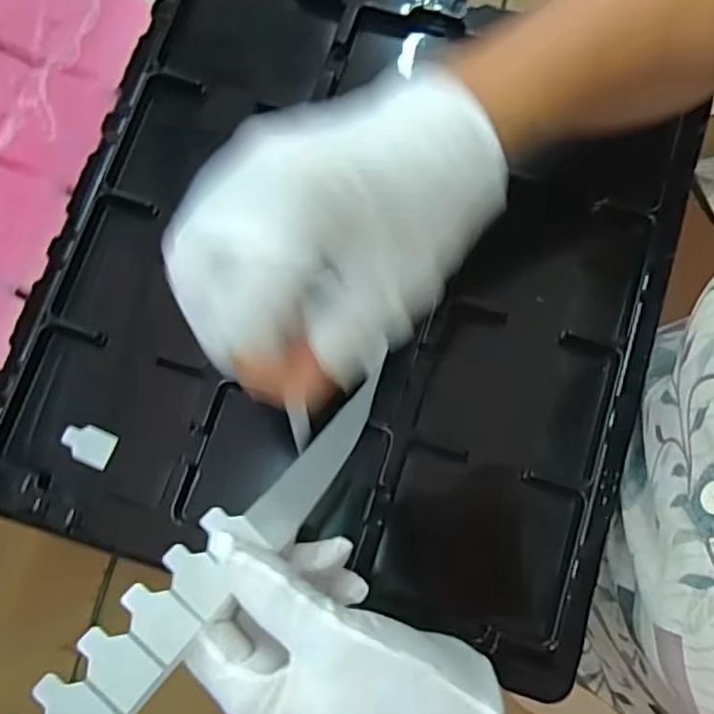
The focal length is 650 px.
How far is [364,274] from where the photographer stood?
0.215m

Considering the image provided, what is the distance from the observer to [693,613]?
238 mm

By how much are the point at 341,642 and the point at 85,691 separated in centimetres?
8.5

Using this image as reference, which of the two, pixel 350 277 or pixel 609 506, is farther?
pixel 609 506

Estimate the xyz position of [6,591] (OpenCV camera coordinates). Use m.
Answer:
(-0.282, 0.188, 0.501)

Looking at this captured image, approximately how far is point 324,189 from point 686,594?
19.7 centimetres

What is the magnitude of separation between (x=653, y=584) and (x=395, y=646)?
0.123m

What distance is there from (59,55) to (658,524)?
49.9 cm

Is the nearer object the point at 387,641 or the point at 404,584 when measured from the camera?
the point at 387,641

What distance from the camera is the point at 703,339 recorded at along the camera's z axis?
10.45 inches

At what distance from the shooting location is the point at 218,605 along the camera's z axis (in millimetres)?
238

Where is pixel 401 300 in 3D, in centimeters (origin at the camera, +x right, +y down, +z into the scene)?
(1.5, -1.9, 22.7)

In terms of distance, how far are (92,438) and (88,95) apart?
0.274m

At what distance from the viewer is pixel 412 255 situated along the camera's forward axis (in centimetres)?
22.4

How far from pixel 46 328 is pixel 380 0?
0.911 feet

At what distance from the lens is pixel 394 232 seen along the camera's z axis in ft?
0.705

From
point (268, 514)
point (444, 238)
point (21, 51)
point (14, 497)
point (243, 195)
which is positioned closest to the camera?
point (243, 195)

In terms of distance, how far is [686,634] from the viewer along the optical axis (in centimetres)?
23.9

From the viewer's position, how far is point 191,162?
41.4 cm

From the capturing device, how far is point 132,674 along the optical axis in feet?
0.694

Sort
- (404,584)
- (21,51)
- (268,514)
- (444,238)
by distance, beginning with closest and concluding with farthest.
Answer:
(444,238)
(268,514)
(21,51)
(404,584)

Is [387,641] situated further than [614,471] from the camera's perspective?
No

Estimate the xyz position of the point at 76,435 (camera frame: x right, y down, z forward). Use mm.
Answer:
(-153, 43, 349)
